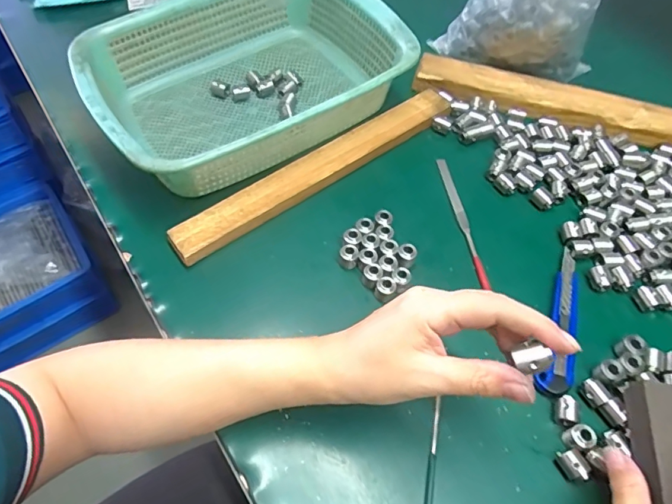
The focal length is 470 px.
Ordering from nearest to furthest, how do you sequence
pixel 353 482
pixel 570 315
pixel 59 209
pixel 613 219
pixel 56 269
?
pixel 353 482 < pixel 570 315 < pixel 613 219 < pixel 56 269 < pixel 59 209

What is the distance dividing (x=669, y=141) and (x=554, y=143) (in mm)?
109

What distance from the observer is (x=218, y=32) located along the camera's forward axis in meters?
0.512

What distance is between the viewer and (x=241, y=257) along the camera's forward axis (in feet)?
1.327

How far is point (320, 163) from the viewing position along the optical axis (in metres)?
0.447

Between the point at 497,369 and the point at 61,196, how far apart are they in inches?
44.71

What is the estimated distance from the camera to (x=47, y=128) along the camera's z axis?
1131 mm

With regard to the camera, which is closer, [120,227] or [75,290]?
[120,227]

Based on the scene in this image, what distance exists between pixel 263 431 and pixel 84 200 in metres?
0.956

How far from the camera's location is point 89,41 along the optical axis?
0.432m

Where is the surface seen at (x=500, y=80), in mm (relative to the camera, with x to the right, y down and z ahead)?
(171, -179, 508)

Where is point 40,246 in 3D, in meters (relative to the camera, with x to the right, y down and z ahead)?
(-0.646, -0.011, 0.992)

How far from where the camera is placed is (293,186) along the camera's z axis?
431 mm

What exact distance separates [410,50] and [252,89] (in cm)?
17.2

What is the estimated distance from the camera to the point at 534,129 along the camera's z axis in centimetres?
48.8

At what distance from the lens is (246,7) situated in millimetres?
510

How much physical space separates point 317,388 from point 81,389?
15.3cm

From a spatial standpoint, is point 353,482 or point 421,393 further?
point 353,482

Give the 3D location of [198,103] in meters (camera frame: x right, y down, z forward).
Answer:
(-0.147, -0.159, 0.497)

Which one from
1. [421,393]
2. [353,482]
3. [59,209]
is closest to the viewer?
[421,393]

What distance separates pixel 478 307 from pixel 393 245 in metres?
0.162

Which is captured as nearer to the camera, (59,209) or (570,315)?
(570,315)

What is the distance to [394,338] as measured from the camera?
0.843ft
